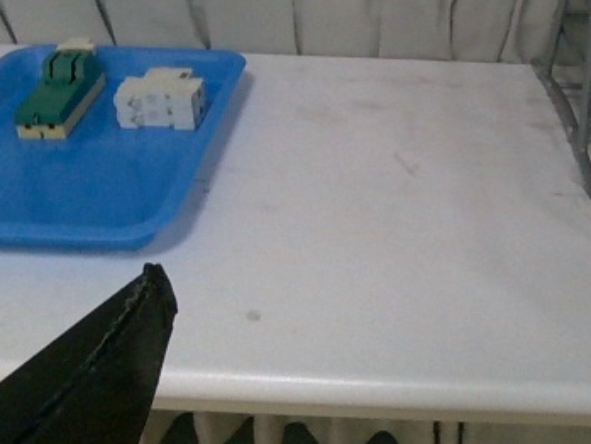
What width must the gripper clear to close on the white blocky component at <160, 100>? [m] A rough figure will do. Leave out the unit.
0.09

dist the white blocky component at <160, 100> to the green-and-cream component at <60, 94>? [m] A rough figure will do. Leave out the unit.
0.10

